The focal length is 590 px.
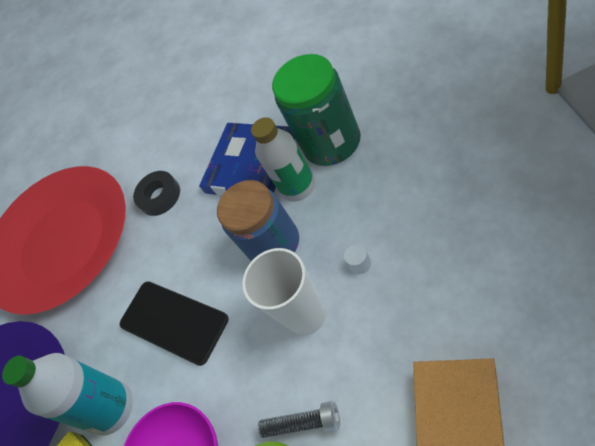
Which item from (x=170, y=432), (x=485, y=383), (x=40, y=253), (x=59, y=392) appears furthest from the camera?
(x=40, y=253)

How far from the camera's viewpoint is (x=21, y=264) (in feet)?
3.01

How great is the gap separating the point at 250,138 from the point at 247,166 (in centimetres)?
4.9

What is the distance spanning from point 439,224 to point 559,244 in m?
0.14

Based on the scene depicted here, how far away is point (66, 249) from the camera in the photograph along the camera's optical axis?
902mm

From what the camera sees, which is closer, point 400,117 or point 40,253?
point 400,117

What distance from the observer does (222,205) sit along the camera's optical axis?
2.330 feet

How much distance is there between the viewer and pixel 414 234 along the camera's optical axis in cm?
72.6

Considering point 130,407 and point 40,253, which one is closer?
point 130,407

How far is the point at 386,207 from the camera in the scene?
758 mm

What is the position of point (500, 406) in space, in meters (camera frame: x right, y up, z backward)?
(0.206, -0.186, -0.599)

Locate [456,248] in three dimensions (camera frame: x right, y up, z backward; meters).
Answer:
(0.188, -0.030, -0.699)

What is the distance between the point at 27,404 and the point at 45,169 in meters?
0.50

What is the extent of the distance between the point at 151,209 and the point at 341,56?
0.37 metres

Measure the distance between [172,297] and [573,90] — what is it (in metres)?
0.58

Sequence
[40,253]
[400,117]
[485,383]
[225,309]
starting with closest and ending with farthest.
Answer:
[485,383]
[225,309]
[400,117]
[40,253]

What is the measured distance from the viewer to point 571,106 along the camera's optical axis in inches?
29.05

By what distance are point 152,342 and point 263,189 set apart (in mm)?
251

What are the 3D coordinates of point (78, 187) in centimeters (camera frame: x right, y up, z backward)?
(-35.3, 5.7, -95.1)

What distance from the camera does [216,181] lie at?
2.773 feet

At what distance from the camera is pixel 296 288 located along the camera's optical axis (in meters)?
0.71

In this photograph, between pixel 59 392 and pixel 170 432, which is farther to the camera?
pixel 170 432

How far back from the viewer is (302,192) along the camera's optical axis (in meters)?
0.80
